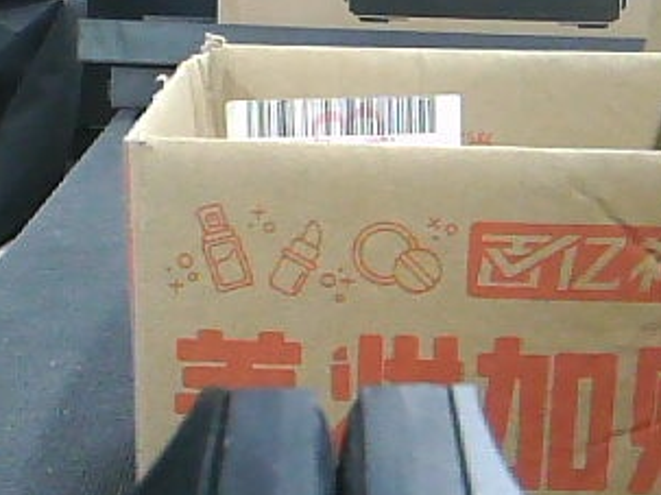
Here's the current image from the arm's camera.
How far away from the viewer does point [577, 223] sit? Use cm. Number only.
30.5
Tell me how much more distant point [507, 81] is than point [524, 408]. Use cm. Number only.
11.8
Estimate the distance that separates the orange-printed open cardboard box at pixel [485, 308] and point [524, 408]. Use cm. Number only.
3.4
Guess how far the orange-printed open cardboard box at pixel [485, 308] is from the lens. Use cm. Number only.
31.8
Find the real distance, not the image one, between point [618, 59] and point [476, 70]. Use cm. Number only.
5.9
Tell me the distance between the camera and point [618, 59]. Use cm. Number only.
44.2
